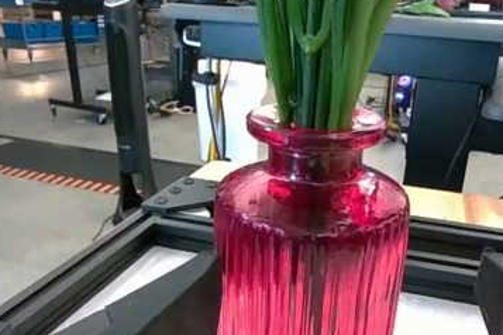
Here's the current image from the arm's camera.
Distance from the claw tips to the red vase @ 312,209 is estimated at 2.0 centimeters.
